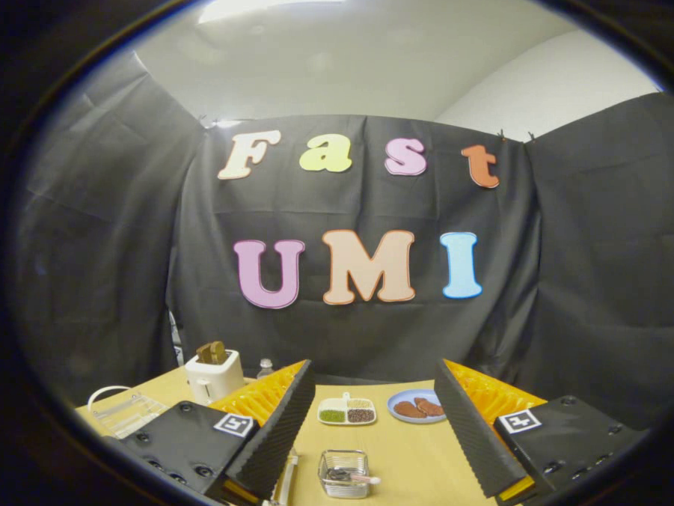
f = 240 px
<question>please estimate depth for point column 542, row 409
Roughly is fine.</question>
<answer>5 cm or so.</answer>
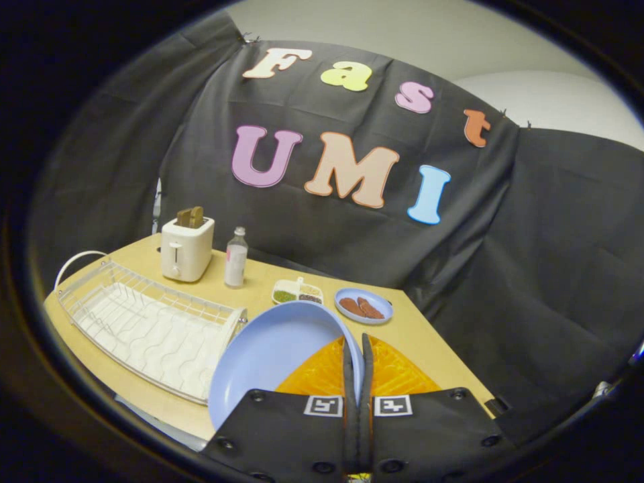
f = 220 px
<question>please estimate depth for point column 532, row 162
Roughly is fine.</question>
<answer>67 cm or so.</answer>
